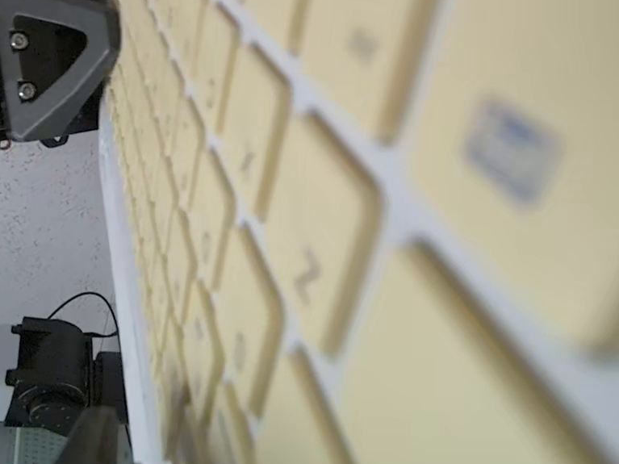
The distance from the camera to the surface at [148, 177] comes out to 16.6 cm.
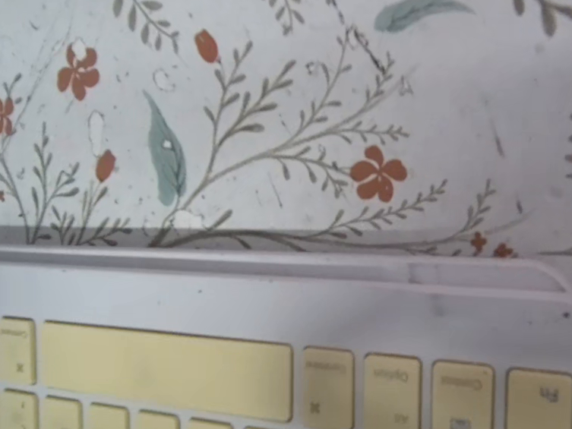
The distance from the camera to the surface at [235, 209] comes out to 15.6 cm.
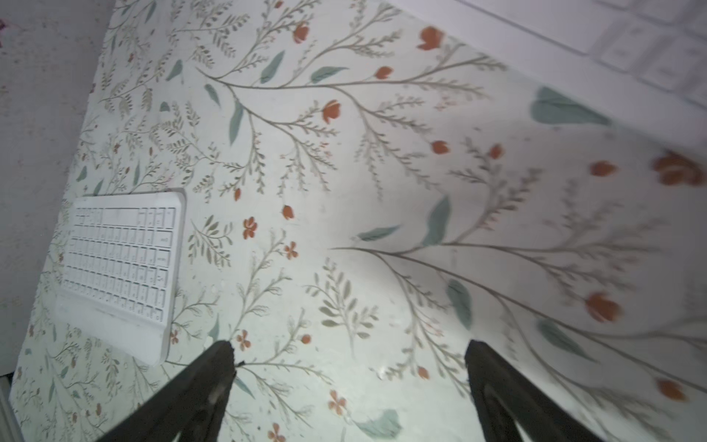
The distance from the camera to the surface at [505, 368] comes out to 7.8 cm.
